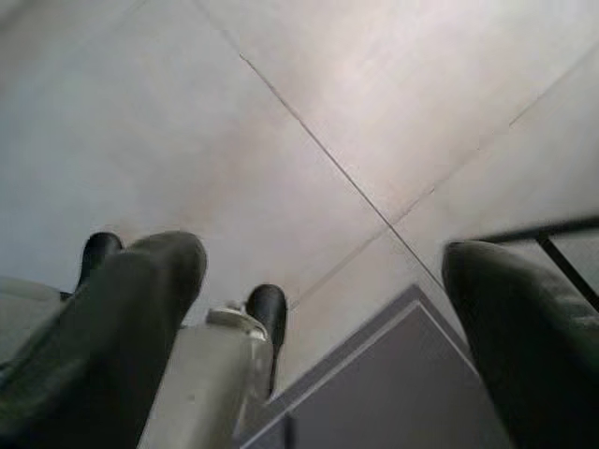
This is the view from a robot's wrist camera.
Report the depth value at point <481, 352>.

roughly 8.4cm

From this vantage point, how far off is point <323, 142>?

roughly 62.0cm

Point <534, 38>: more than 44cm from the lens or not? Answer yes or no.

yes

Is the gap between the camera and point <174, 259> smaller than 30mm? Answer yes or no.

no

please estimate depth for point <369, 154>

roughly 62.2cm

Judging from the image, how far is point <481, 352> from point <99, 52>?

roughly 71.1cm

